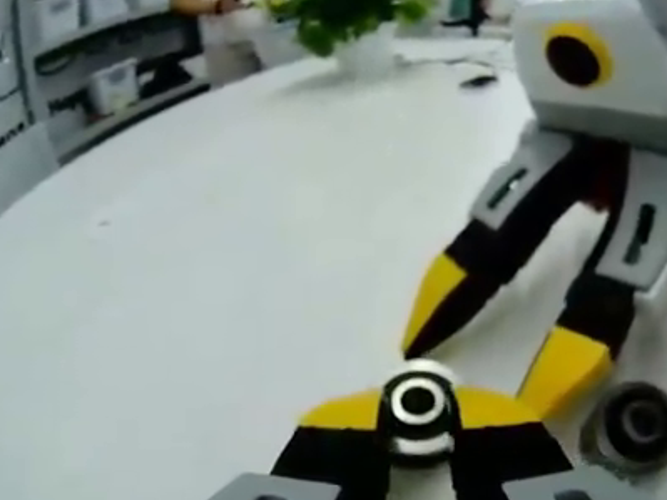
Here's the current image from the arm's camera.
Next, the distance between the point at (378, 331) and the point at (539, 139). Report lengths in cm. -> 12.4 centimetres.
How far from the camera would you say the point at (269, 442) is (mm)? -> 135 millimetres.
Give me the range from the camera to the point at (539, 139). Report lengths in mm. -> 144 millimetres.
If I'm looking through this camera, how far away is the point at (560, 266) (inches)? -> 7.0 inches.
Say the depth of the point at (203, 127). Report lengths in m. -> 0.617 metres.
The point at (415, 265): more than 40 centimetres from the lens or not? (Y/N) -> N.
